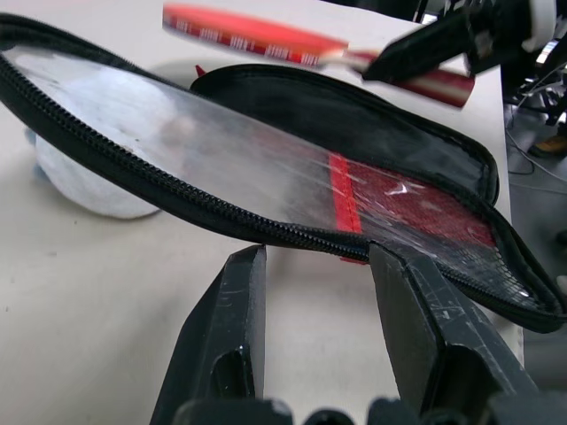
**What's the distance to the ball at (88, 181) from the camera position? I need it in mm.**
157mm

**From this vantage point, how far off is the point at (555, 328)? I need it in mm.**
156mm

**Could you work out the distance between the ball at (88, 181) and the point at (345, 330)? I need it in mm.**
136mm

